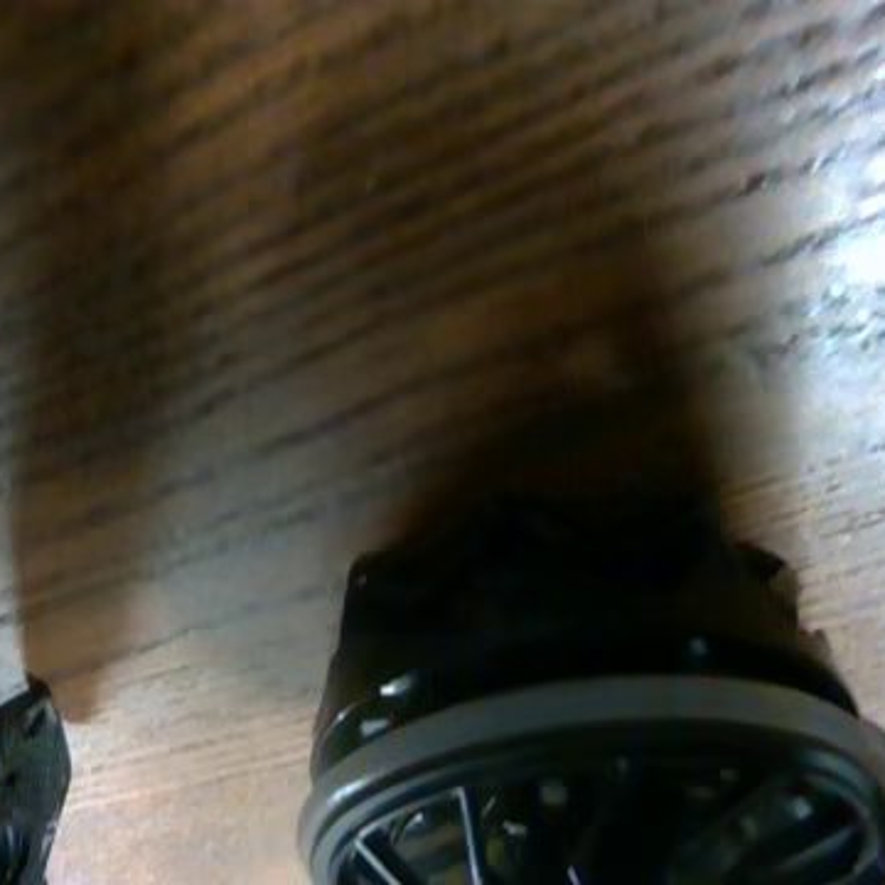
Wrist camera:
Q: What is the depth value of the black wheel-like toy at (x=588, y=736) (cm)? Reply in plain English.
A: In camera coordinates, the black wheel-like toy at (x=588, y=736) has a depth of 5.8 centimeters.
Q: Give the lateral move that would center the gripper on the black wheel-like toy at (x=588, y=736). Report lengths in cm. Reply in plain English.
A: The arm's lateral step to align the jaws with the black wheel-like toy at (x=588, y=736) is 1.4 centimeters to the right.
